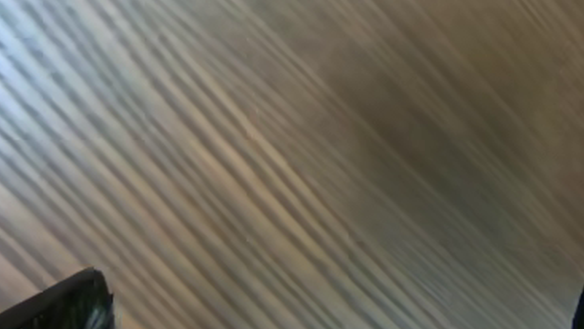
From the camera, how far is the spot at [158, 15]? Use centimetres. about 15.5 cm
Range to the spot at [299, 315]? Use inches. about 7.6 in
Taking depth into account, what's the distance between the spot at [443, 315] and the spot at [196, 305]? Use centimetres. about 8.9 cm
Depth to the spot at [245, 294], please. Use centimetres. about 18.9 cm
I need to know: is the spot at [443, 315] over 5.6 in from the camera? yes
